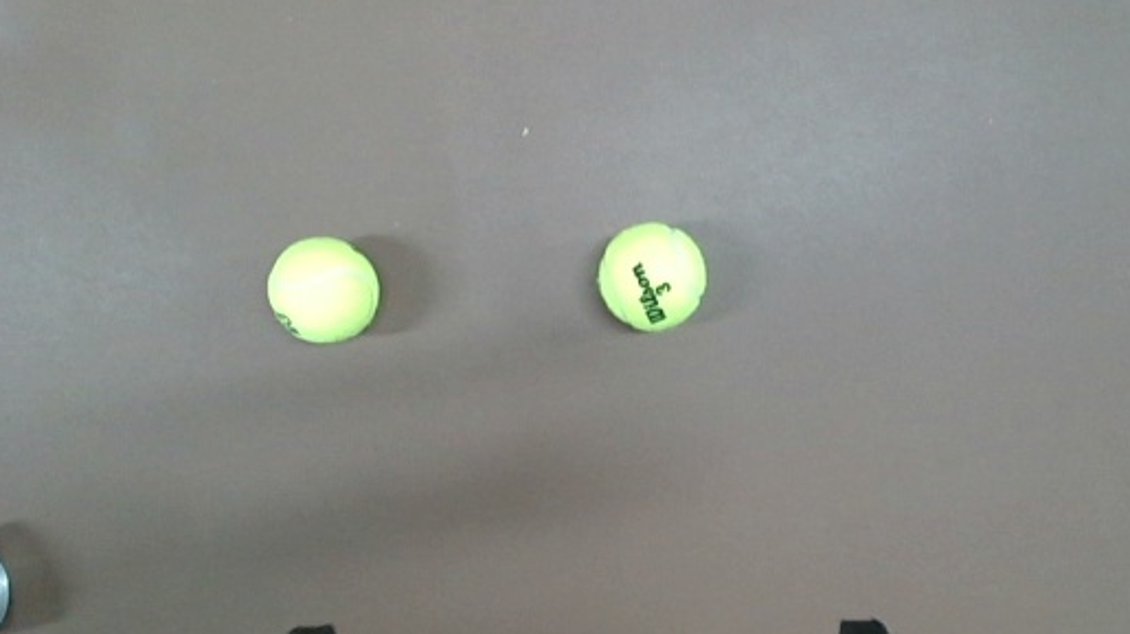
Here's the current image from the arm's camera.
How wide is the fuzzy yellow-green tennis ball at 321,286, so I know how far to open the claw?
65 mm

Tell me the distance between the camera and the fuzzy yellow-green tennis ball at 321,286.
518 mm

